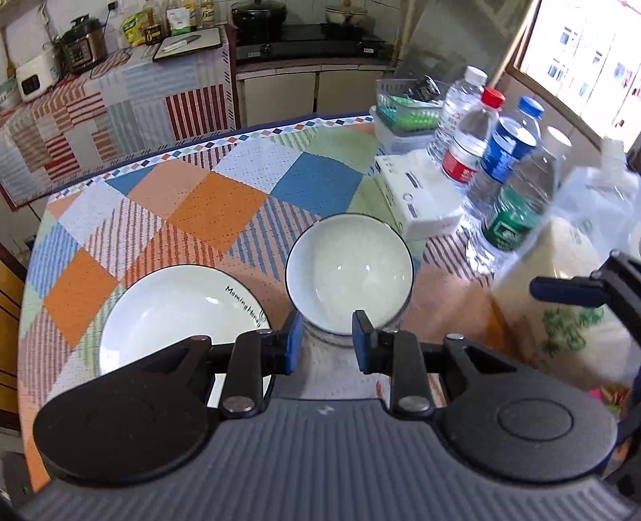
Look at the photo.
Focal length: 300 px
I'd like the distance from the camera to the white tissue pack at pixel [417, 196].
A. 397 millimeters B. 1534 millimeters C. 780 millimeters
A. 397 millimeters
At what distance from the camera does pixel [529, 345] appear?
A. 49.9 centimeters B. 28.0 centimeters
B. 28.0 centimeters
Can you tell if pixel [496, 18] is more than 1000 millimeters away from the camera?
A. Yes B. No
B. No
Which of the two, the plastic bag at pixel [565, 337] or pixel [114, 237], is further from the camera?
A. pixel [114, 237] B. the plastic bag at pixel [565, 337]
A. pixel [114, 237]
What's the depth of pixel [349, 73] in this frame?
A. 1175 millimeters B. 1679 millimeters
A. 1175 millimeters
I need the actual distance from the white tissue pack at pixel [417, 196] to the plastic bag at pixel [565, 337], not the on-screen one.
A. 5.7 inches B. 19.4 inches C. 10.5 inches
C. 10.5 inches
